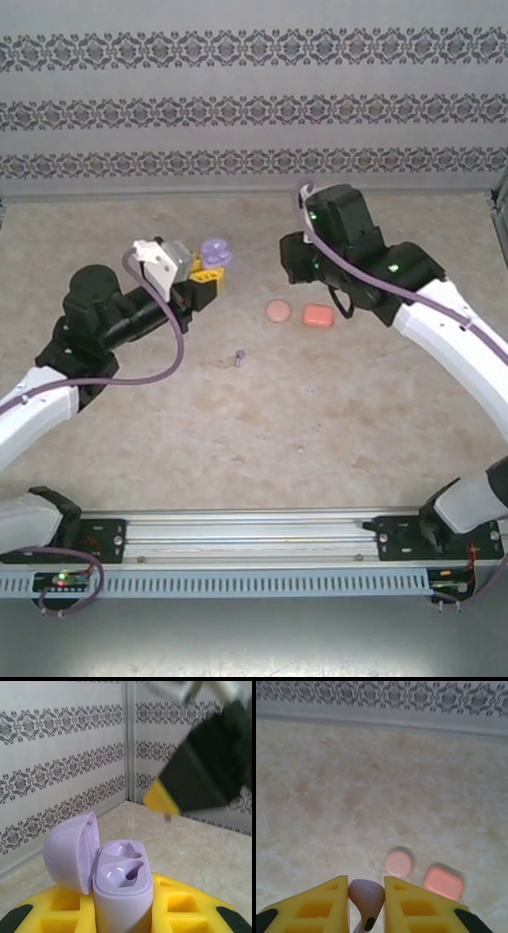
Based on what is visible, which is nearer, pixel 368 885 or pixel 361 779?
pixel 368 885

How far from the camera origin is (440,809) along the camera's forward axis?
41.9 cm

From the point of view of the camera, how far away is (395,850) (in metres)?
0.39

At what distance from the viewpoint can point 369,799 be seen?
1.457ft

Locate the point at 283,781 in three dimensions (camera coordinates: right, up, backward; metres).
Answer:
(-0.243, 0.063, -0.491)

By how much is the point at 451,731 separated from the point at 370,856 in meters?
0.35

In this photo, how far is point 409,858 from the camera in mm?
365

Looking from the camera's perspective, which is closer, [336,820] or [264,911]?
[264,911]

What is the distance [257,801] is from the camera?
0.47 m

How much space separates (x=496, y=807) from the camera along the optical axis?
41.0 centimetres

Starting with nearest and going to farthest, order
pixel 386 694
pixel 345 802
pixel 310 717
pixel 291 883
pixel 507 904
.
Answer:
pixel 507 904, pixel 291 883, pixel 345 802, pixel 386 694, pixel 310 717

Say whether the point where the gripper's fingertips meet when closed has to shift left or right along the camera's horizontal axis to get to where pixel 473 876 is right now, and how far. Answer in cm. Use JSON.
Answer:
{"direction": "right", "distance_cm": 16.0}

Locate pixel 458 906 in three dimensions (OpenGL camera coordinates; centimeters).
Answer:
(2.4, -3.2, -6.7)

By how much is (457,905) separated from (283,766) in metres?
0.54

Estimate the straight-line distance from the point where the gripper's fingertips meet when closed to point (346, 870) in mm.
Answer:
307

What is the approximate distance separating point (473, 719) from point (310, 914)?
1.736 feet

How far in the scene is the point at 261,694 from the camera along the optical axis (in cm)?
57.0

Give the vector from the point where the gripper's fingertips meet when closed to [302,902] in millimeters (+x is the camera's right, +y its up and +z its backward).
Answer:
(-20, 4, 25)

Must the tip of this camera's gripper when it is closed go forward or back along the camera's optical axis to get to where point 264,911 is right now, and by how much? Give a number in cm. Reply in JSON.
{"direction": "back", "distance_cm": 3.2}

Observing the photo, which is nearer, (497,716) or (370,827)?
(370,827)

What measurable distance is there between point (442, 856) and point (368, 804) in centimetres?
17.8

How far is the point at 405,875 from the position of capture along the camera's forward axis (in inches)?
13.99

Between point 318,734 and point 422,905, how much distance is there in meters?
0.56

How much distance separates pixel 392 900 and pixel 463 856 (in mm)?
342

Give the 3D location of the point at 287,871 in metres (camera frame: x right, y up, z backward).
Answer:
(-0.187, -0.127, -0.391)

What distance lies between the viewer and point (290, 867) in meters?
0.39

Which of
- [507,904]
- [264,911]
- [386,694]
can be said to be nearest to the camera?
[264,911]
